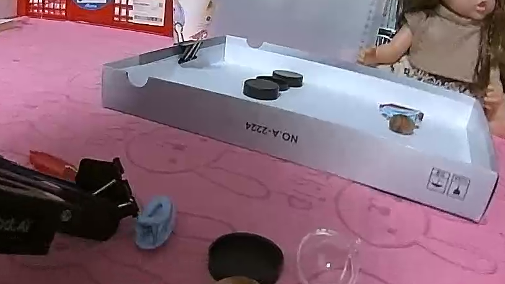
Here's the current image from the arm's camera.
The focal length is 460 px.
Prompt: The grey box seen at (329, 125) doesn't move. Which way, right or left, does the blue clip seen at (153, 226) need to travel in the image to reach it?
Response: Right

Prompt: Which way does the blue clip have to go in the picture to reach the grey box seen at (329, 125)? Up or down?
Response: Up

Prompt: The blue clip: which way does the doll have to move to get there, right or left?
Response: Left

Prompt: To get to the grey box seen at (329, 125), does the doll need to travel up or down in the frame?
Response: Down

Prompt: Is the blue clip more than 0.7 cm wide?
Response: Yes

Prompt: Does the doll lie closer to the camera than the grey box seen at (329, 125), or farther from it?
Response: Farther

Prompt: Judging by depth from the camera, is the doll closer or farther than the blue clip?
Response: Farther

